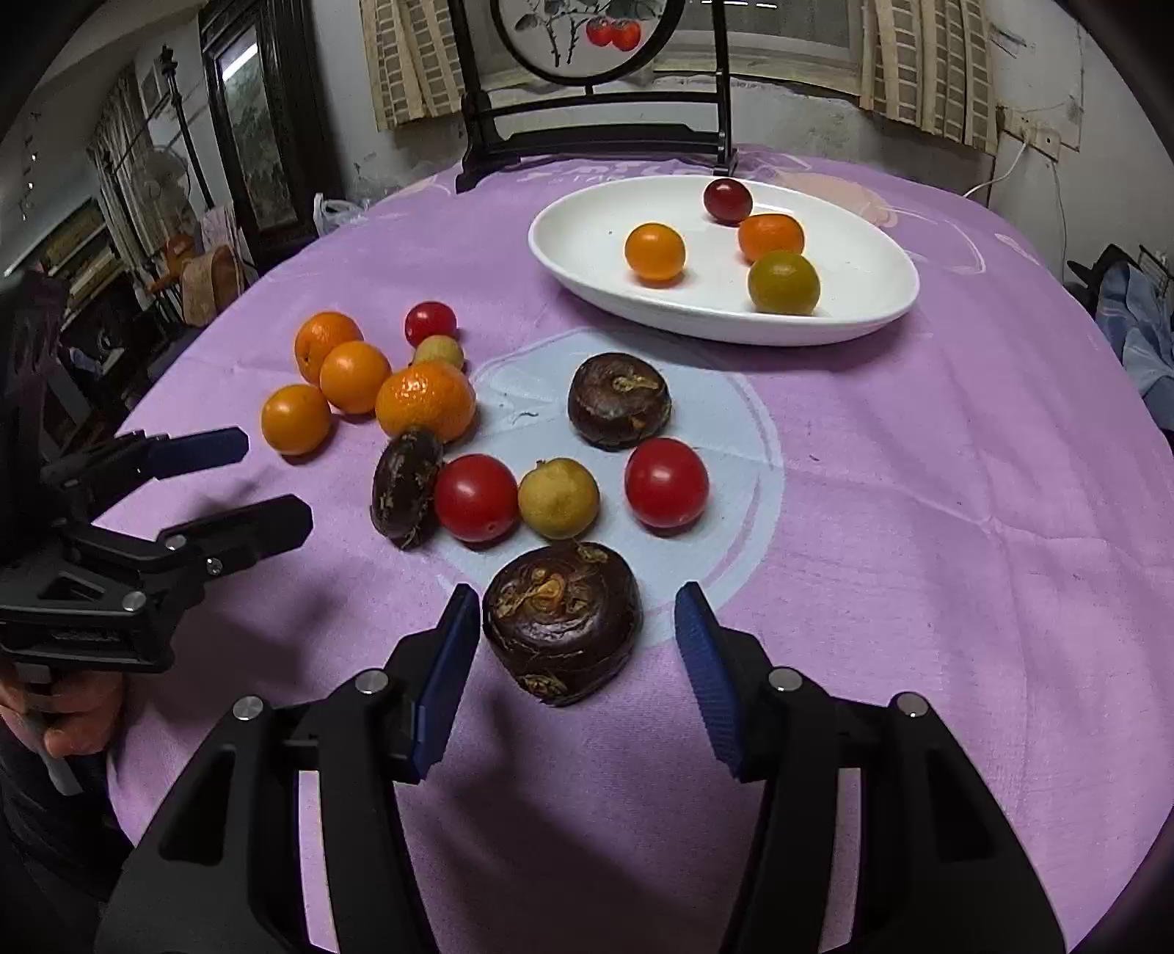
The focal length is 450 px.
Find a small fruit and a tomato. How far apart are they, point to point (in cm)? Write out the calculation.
Small fruit: pixel (560, 492), depth: about 14.0 cm
Tomato: pixel (666, 481), depth: about 13.8 cm
Offset across the image: about 3.3 cm
Depth offset = 14.0 - 13.8 = 0.2 cm
Straight-line distance = sqrt(offset across the image^2 + depth offset^2) = sqrt(3.3^2 + 0.2^2) = 3.3 cm
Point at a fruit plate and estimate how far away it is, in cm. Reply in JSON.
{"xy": [870, 279], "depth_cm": 23.0}
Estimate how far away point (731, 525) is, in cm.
14.8
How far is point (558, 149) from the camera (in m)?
0.481
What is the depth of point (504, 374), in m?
0.216
